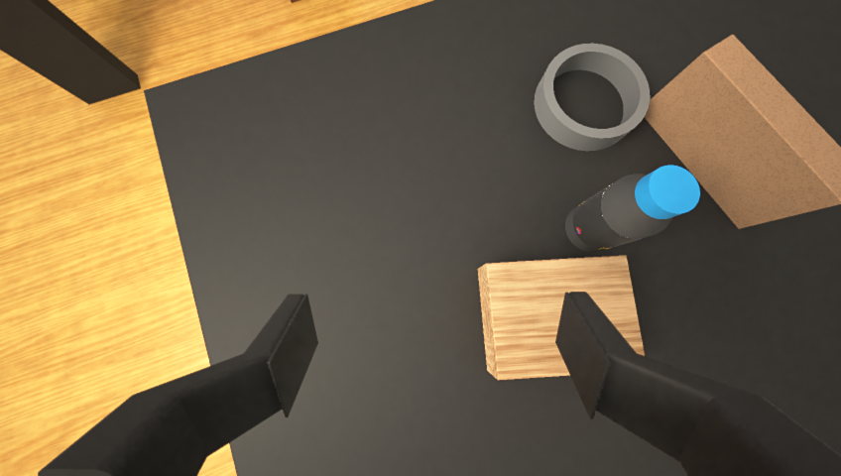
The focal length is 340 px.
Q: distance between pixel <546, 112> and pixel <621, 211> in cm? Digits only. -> 12
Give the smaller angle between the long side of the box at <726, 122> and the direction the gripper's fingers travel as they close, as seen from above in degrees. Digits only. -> 58
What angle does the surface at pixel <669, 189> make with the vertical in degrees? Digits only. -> 90
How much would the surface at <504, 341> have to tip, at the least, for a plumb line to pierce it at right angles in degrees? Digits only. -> 0
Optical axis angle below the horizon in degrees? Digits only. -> 78
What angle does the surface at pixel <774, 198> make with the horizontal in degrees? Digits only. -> 90
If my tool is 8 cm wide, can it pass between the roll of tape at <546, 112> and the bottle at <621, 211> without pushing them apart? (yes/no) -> No
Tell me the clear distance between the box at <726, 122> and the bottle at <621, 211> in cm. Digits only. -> 9
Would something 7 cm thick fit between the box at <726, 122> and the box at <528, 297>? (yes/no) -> Yes
